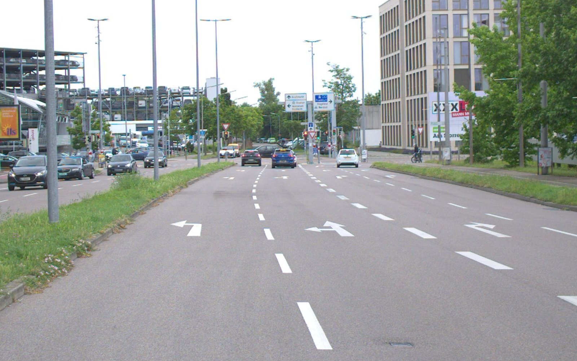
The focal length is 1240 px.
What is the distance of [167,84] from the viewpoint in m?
49.6

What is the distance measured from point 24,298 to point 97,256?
522cm

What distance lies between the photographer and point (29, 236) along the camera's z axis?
18000 mm

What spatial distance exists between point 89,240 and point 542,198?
916 inches

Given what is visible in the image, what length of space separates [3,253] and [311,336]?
6.43 m

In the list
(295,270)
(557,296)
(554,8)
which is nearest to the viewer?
(557,296)

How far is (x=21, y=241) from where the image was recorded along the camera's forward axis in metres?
17.8

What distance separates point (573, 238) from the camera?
22488mm

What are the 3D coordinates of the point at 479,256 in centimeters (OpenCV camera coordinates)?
(281, 111, 1832)

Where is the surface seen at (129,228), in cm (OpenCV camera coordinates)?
(-301, 90, 2335)

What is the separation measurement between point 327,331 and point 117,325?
183 cm

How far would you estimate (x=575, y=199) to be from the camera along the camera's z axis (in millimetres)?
35213

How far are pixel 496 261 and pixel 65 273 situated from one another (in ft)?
20.8

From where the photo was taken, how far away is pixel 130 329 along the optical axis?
10.7 meters

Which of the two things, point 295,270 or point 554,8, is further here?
point 554,8

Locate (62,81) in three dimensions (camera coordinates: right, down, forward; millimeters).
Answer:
(-4056, -1769, 22137)

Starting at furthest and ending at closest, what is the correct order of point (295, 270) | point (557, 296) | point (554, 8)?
point (554, 8)
point (295, 270)
point (557, 296)

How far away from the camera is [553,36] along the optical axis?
56955 mm

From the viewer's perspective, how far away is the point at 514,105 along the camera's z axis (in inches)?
2660

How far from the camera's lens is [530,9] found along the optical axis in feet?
211

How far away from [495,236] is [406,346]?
12839 millimetres
